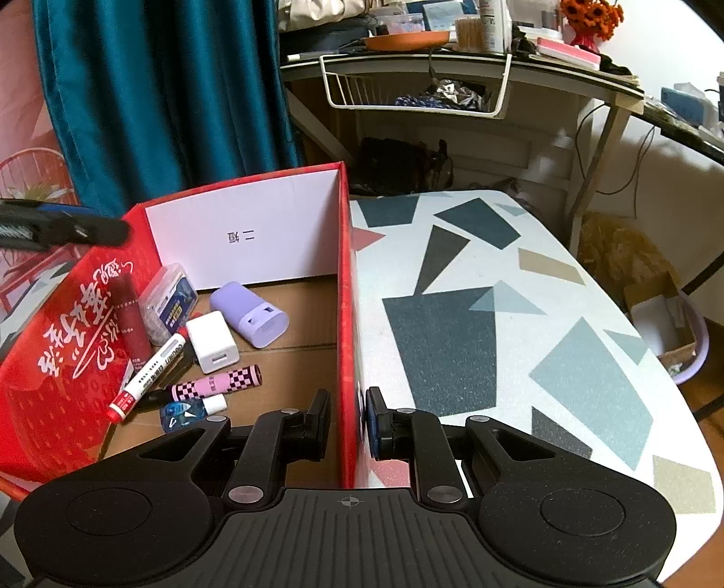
how far away is the small blue bottle at 190,410 from the camera in this shot
Report lengths in cm. Number only.
Answer: 23
How far away from the viewer does the red cardboard box at 68,344 sit in cm? Number only.
Answer: 19
Give the 3D distance separating the red-capped marker at 150,376 and the small blue bottle at 190,410. Report lengths in cm. Number only.
Answer: 5
Find the distance between the white charger at 211,345 and the camera. Report lengths in cm. Number only.
Answer: 26
